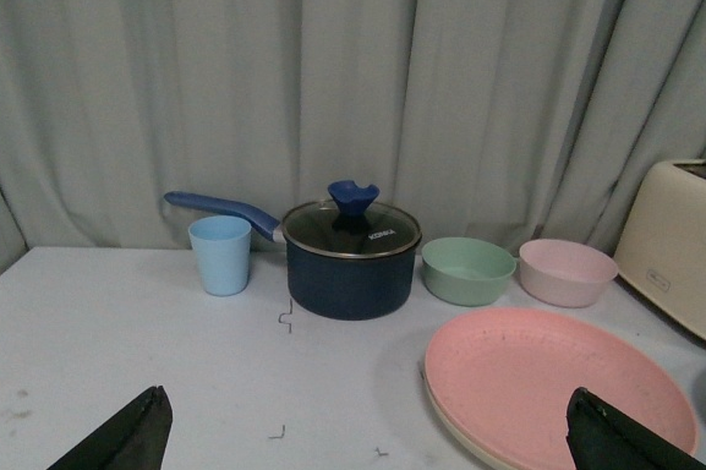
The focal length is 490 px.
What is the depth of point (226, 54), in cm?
55.1
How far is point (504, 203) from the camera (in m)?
0.670
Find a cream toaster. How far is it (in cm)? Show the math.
Position in the image: (661, 251)
Edges: (660, 163), (660, 309)
Span in pixels = 309 − 163 = 146 px
Physical span ≈ 18.1 cm
Depth = focal length × physical span / span in pixels = 490 × 18.1 / 146 = 60.7 cm
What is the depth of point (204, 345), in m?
0.533
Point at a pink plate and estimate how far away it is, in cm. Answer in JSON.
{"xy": [505, 367], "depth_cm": 48.9}
